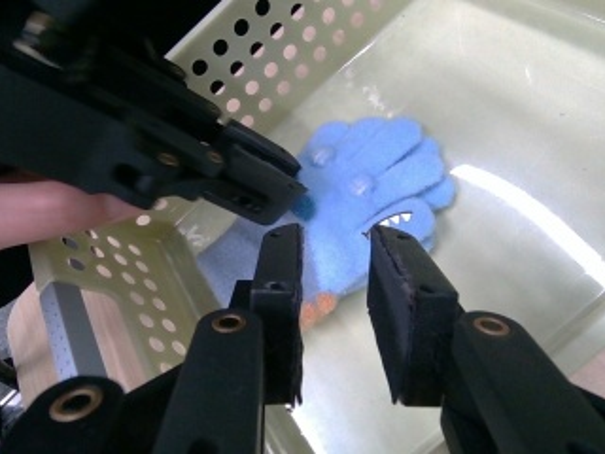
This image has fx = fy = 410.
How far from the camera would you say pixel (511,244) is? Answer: 18.5 cm.
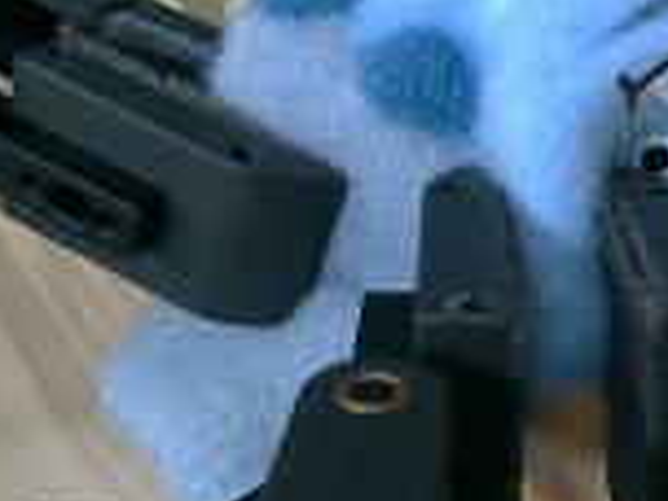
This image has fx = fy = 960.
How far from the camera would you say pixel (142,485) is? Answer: 27.6 cm.
